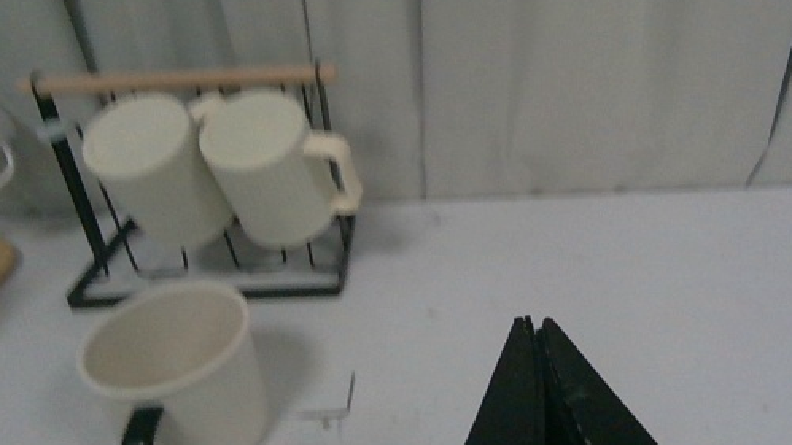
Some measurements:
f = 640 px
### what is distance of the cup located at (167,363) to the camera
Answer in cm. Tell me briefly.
I'd estimate 41cm.

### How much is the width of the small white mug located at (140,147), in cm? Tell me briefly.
7cm or so.

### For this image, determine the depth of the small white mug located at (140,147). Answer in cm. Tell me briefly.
Somewhere near 43cm.

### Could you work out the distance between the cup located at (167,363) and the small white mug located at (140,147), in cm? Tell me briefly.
My estimate is 15cm.

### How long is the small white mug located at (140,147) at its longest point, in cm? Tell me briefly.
Somewhere around 12cm.

